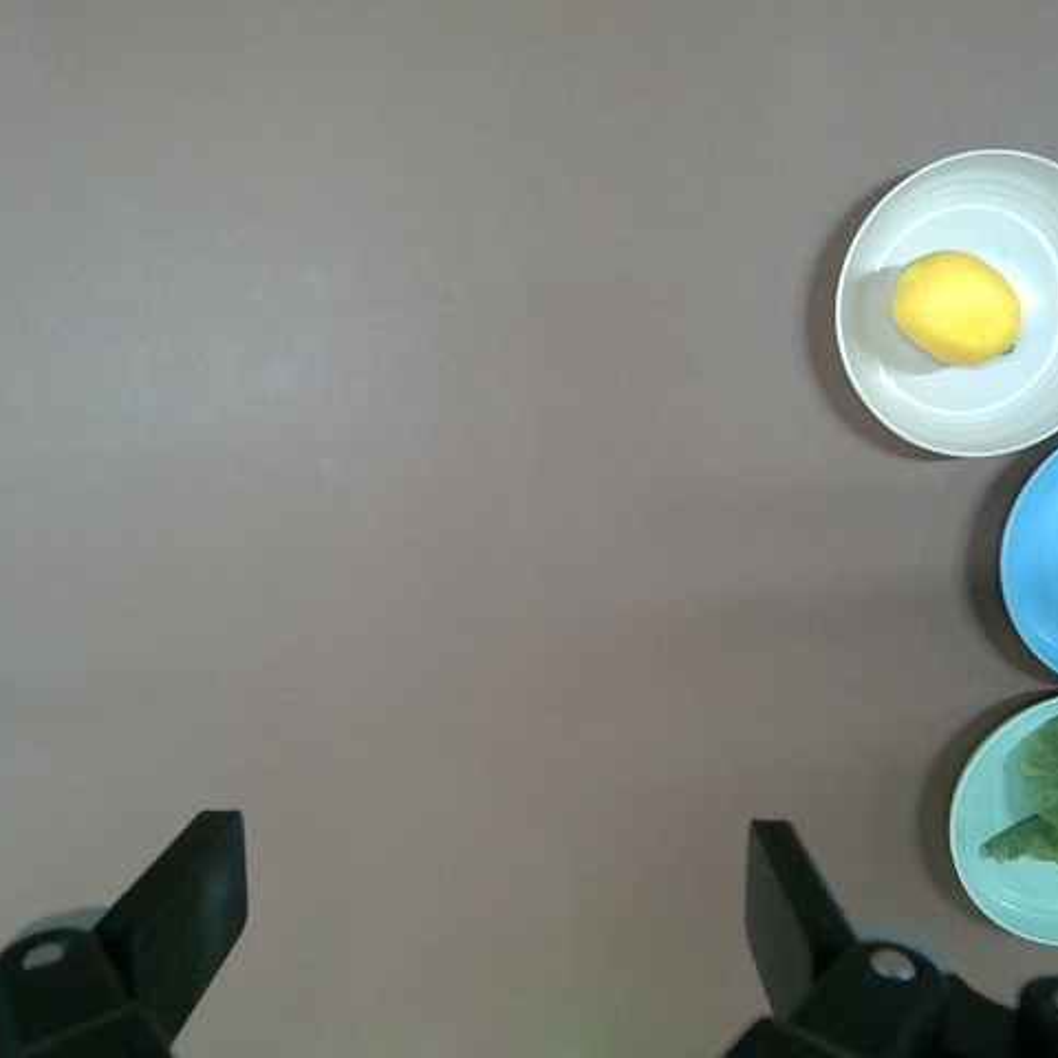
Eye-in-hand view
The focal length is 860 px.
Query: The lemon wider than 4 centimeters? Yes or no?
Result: Yes
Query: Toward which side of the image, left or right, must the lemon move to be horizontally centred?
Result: Left
